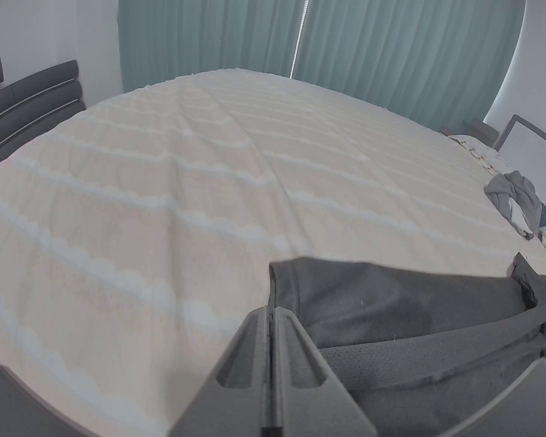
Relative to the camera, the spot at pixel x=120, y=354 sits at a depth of 0.084 meters.
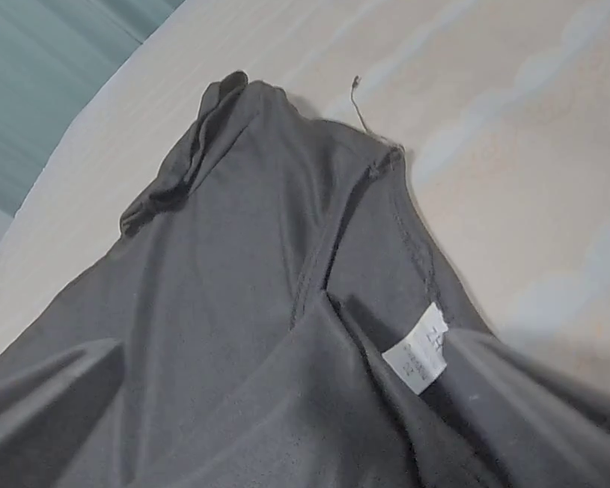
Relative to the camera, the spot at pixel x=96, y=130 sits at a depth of 0.755 meters.
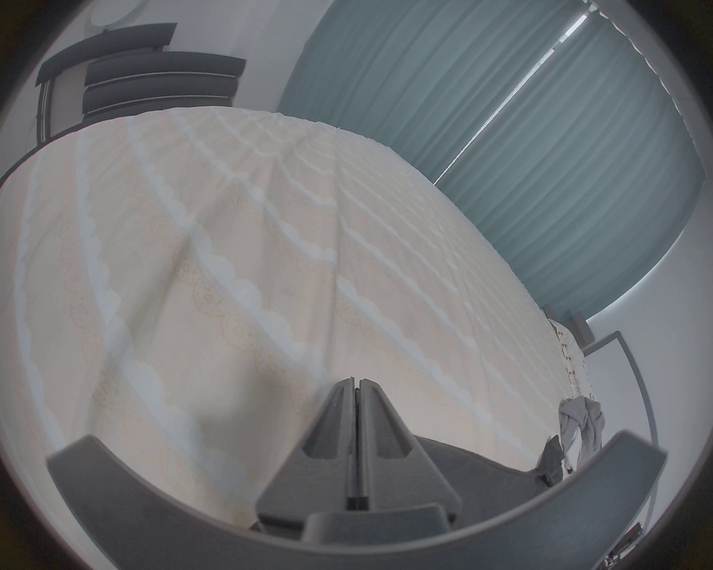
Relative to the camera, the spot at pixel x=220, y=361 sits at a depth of 0.088 meters.
